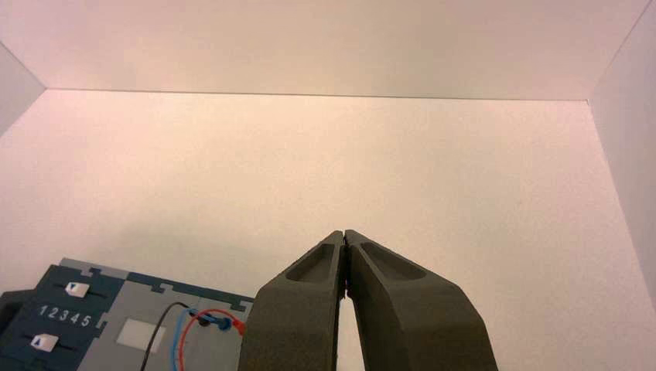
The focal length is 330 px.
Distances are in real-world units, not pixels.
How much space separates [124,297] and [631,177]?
647mm

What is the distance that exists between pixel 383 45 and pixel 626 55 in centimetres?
33.7

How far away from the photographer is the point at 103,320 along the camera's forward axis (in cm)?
35.4

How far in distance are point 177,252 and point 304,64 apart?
37.5 centimetres

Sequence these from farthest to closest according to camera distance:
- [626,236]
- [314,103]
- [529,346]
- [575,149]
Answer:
[314,103] → [575,149] → [626,236] → [529,346]

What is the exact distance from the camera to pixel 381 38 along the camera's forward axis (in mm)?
516

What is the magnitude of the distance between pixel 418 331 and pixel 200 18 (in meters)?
0.611

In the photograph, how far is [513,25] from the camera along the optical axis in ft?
1.524

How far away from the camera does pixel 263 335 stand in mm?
70

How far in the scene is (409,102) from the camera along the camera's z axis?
0.588 metres

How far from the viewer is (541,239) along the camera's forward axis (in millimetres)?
427

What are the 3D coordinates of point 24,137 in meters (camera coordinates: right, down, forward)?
(-0.625, -0.095, 0.675)

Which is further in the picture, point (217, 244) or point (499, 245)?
point (217, 244)

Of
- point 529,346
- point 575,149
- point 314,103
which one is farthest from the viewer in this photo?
point 314,103

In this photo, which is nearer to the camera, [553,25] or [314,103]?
[553,25]

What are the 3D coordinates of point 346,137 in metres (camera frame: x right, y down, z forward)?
(0.035, -0.078, 0.562)

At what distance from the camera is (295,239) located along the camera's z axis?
47.2cm

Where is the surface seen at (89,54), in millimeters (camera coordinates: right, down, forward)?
(-476, -260, 655)

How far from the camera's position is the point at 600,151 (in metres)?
0.486

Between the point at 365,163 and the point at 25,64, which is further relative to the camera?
the point at 25,64

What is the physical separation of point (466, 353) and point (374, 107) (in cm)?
55.5

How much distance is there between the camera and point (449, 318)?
7.1 centimetres

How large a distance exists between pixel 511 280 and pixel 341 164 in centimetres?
28.6
